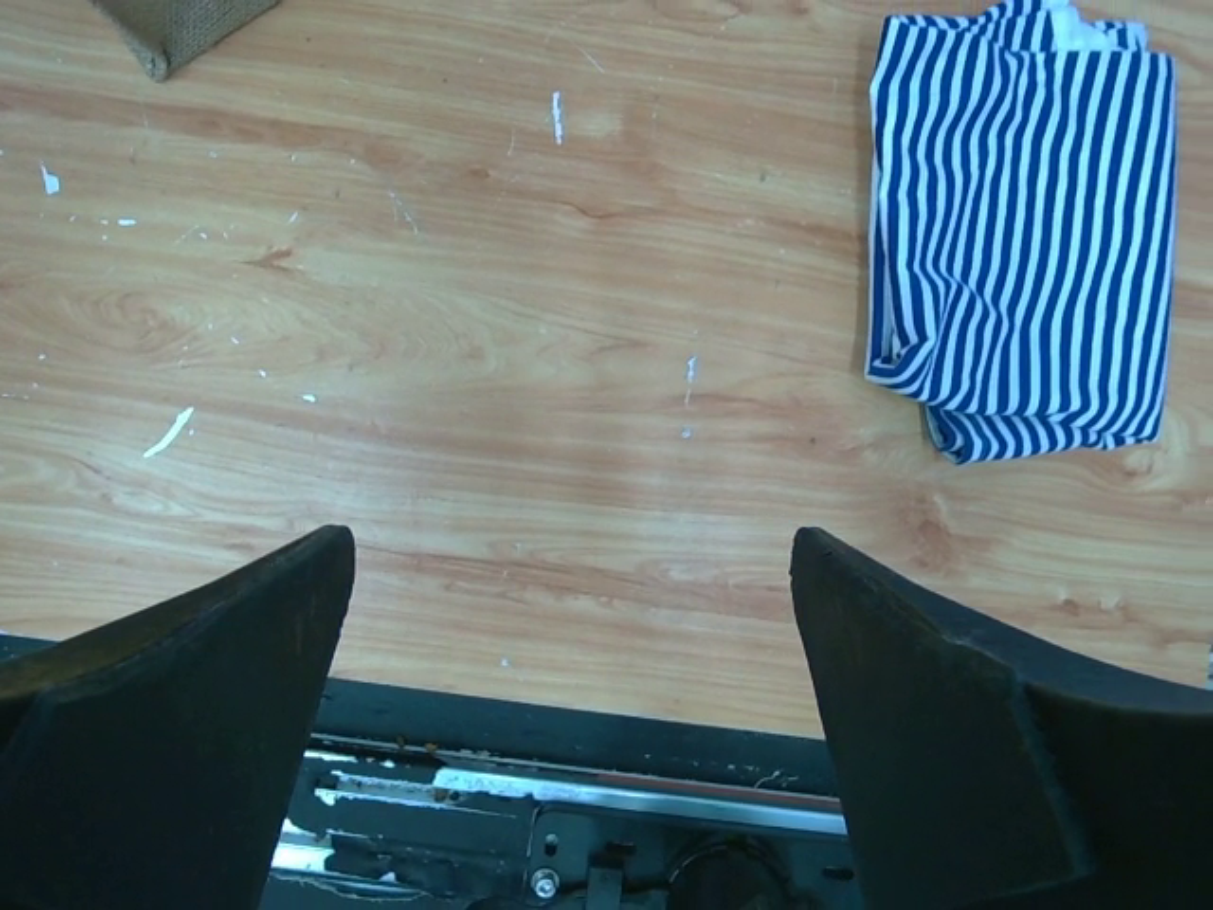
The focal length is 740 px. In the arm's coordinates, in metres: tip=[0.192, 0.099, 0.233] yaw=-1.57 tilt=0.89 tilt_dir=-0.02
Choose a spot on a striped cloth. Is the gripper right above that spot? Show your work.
Striped cloth: pixel (1026, 118)
Spot straight below the gripper: (574, 498)
Error right in the picture ≈ 0.223 m
Error up in the picture ≈ 0.189 m
Picture right, in the arm's axes = (cos(yaw), sin(yaw)) = (cos(-1.57), sin(-1.57)) = (0.001, -1.000)
Picture up, in the arm's axes = (-sin(yaw), cos(yaw)) = (1.000, 0.001)
Move = error right × picture right + error up × picture up = 0.223 × (0.001, -1.000) + 0.189 × (1.000, 0.001) = (0.189, -0.223) m
Target = tip + move = (0.192, 0.099) + (0.189, -0.223) = (0.381, -0.124) m
Length of the move = √(0.189² + (-0.223)²) = 0.292 m
Lined up (within 0.02 m)? 0.292 ≥ 0.02, so no
